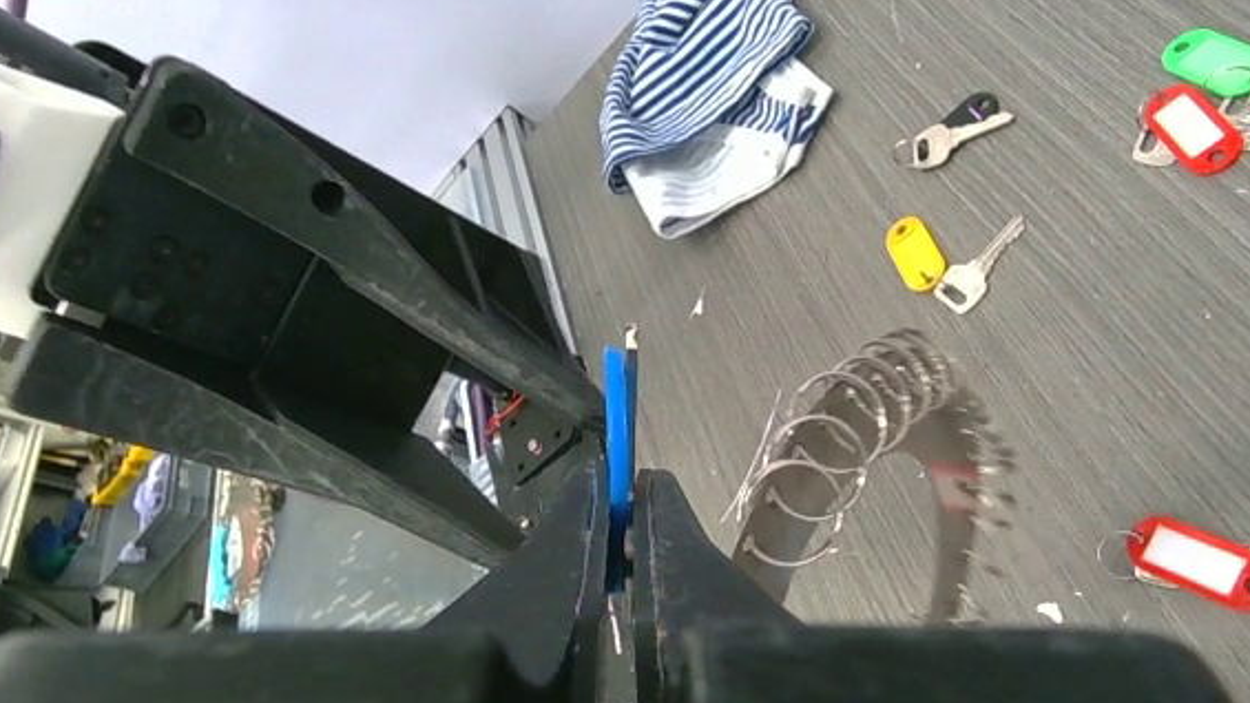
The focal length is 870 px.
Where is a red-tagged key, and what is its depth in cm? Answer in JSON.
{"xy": [1171, 549], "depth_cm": 31.3}
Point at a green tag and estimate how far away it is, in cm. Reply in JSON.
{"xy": [1211, 60], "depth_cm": 36.7}
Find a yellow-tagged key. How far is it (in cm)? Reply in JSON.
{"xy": [917, 255], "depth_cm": 44.0}
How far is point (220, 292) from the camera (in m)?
0.210
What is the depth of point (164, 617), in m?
3.311
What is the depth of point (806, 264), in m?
0.498
